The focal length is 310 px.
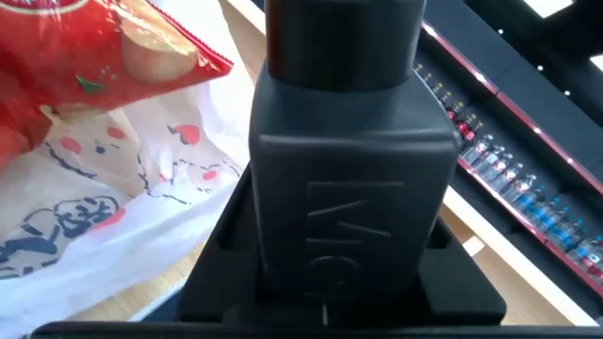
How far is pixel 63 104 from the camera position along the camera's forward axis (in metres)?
0.167

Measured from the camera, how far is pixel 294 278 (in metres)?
0.070

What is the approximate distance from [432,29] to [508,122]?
640mm

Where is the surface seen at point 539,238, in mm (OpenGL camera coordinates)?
(1249, -355, -1601)

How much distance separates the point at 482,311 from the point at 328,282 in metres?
0.033

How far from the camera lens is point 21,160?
186mm

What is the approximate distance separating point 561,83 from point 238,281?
7.127 ft

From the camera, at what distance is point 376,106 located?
55 millimetres

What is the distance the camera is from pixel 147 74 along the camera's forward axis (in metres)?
0.175

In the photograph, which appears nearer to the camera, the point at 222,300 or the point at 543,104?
the point at 222,300

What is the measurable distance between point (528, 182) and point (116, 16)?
1986 mm

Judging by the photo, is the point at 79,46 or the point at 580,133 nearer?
the point at 79,46

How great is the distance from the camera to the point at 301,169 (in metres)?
0.051

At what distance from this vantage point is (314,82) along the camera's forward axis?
5.8cm

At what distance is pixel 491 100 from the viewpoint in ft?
5.318

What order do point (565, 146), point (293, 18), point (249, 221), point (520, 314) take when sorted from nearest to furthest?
point (293, 18) < point (249, 221) < point (520, 314) < point (565, 146)

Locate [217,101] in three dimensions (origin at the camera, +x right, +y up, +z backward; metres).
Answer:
(-0.061, 0.051, -0.227)

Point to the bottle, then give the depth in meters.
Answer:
(521, 188), 1.639 meters
